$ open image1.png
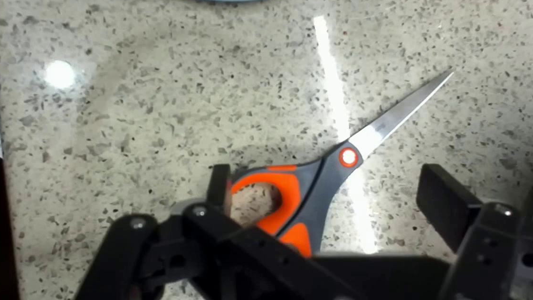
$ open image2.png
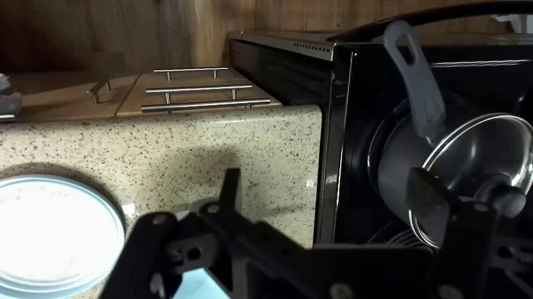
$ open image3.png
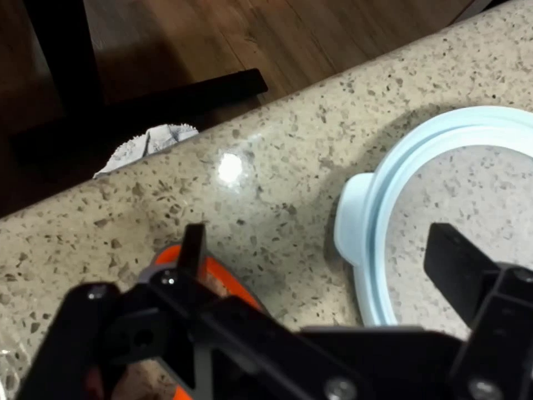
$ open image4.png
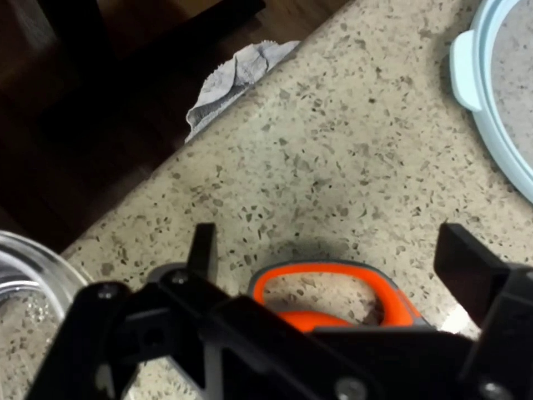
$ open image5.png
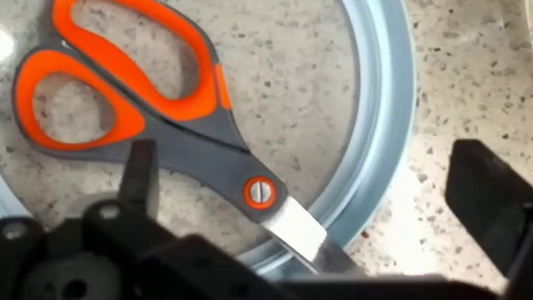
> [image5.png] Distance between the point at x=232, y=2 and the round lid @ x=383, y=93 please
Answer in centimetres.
Estimated: 7.1 cm.
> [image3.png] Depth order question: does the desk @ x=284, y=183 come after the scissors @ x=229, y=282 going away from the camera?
Yes
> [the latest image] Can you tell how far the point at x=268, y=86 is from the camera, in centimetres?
That's 21.7 cm.
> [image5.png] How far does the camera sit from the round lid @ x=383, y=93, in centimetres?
That's 22.0 cm.
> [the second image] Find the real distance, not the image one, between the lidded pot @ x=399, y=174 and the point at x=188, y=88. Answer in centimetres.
Approximately 40.5 cm.
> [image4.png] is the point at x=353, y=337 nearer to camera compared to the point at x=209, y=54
Yes
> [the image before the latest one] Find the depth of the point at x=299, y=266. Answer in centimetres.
Approximately 19.5 cm.
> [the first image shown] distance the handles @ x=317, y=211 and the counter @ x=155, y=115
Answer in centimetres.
Somewhere around 10.6 cm.
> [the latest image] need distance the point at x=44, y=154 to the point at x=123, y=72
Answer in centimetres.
It's about 4.4 cm.
